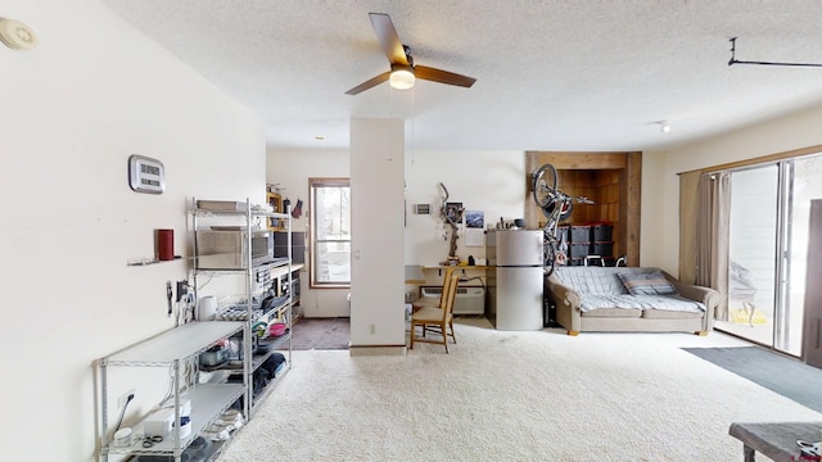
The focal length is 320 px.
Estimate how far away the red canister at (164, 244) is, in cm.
211.9
